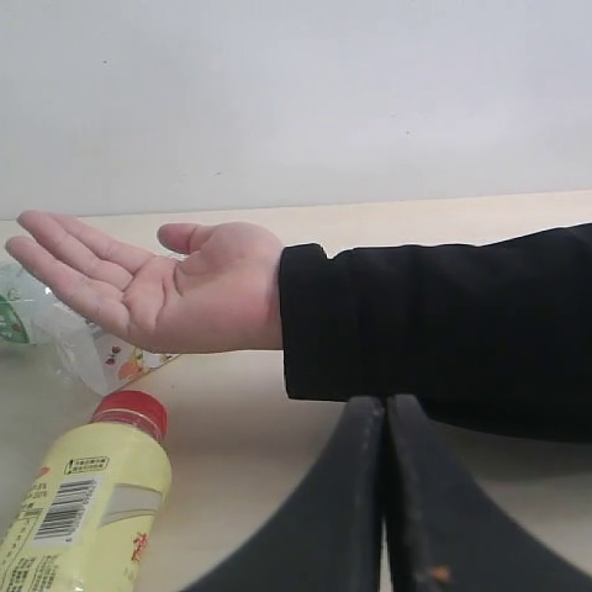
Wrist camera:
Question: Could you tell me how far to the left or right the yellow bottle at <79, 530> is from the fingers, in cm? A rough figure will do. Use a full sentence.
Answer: Measured sideways from the fingers, the position of the yellow bottle at <79, 530> is 12cm left.

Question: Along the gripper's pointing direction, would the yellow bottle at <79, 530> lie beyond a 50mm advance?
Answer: Yes.

